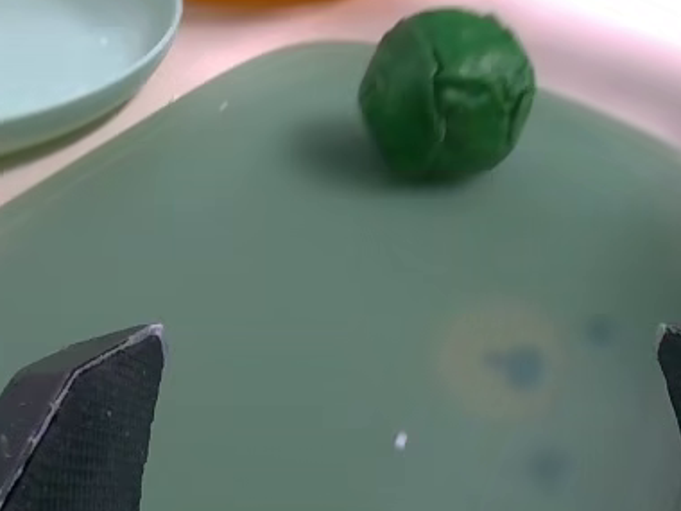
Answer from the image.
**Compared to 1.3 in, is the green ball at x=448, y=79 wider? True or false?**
true

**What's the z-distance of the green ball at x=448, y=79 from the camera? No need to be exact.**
That's 0.22 m.

